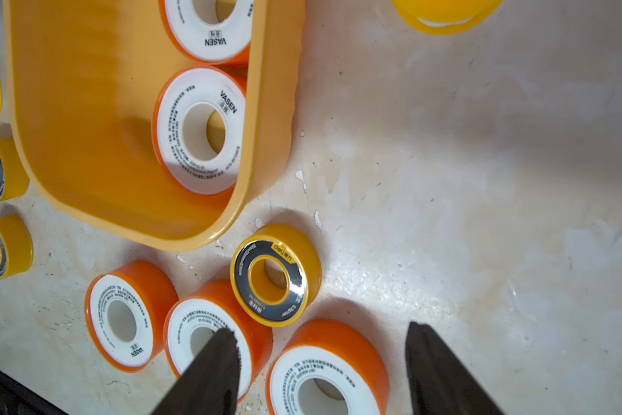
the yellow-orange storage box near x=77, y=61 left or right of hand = left
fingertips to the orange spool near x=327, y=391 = 124 mm
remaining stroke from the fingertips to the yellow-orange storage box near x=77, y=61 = 149 mm
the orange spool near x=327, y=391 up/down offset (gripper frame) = down by 112 mm
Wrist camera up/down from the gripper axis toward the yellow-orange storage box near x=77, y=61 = up
